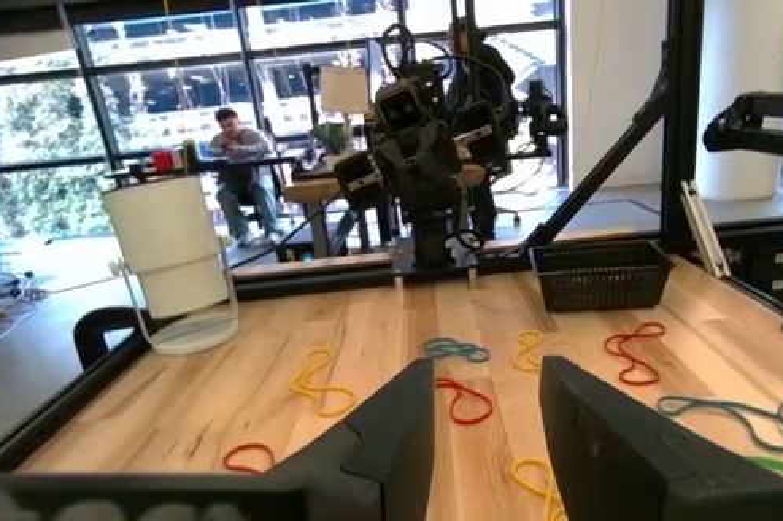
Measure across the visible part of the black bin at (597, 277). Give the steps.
Physical size ≈ 14.2 cm
Edges: (538, 279), (667, 273)
Size in pixels = √((667 - 538)² + (279 - 273)²) = 129 px
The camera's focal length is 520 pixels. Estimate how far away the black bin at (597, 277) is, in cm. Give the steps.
Depth = focal length · physical size / size in pixels = 520 · 14.2 / 129 = 57.2 cm
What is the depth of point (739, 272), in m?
0.781
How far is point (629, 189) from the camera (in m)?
4.377
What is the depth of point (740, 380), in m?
0.438
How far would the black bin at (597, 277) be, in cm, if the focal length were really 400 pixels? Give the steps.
Depth = focal length · physical size / size in pixels = 400 · 14.2 / 129 = 44.0 cm
